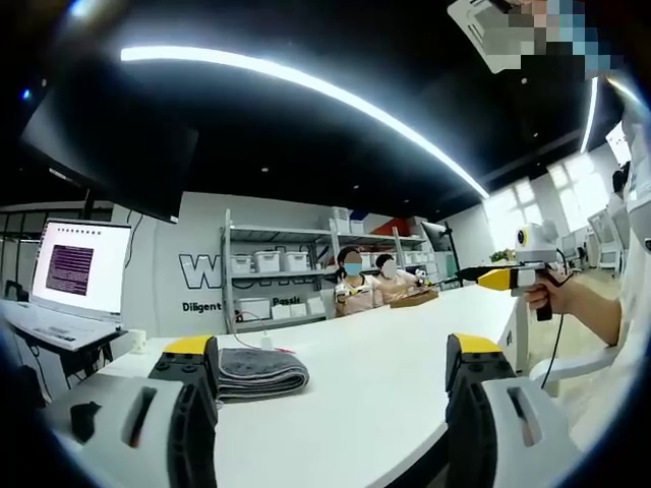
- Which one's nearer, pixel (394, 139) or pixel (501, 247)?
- Pixel (394, 139)
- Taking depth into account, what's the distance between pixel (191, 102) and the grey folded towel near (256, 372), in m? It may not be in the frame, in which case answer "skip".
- Approximately 2.33 m
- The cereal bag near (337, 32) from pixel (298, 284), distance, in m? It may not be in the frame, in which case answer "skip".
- skip
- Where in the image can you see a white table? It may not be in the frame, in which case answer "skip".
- (387, 377)
